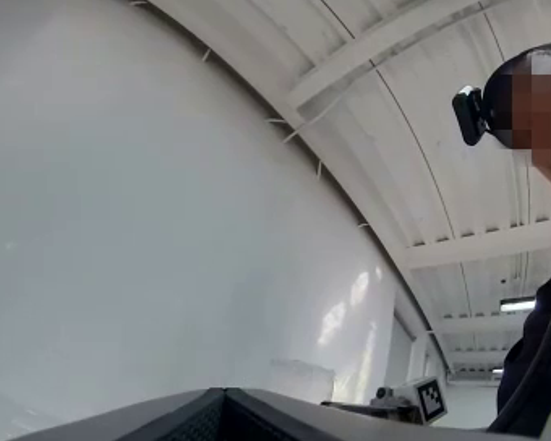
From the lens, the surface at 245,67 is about 146 centimetres away.
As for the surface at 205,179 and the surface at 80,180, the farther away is the surface at 205,179.
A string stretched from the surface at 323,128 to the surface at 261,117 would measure 46 centimetres.
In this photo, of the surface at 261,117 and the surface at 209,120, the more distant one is the surface at 261,117.
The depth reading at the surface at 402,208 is 225 centimetres.
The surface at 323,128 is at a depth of 184 centimetres.
